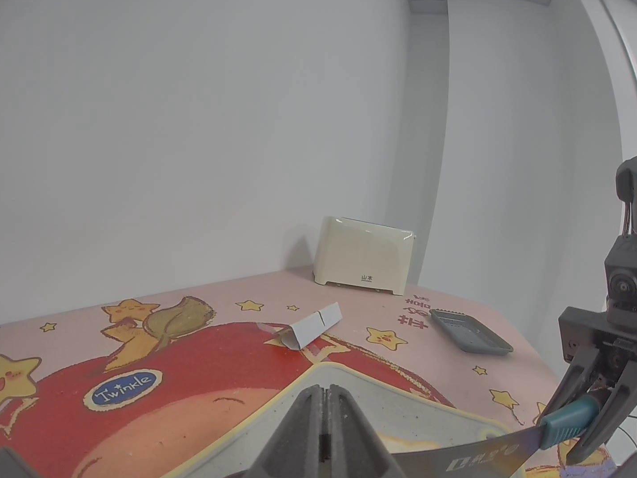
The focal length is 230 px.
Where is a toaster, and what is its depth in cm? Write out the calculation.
Location: (362, 255)
Edge pixels: (317, 248), (410, 264)
Apparent size = √((410 − 317)² + (264 − 248)²) = 94 px
Real size ≈ 23.3 cm
Distance from the camera = focal length × real size / apparent size = 230 × 23.3 / 94 = 57.0 cm
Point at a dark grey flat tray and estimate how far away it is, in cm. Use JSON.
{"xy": [470, 332], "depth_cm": 37.9}
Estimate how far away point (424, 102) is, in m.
1.11
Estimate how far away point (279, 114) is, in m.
0.44
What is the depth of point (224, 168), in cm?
36.7
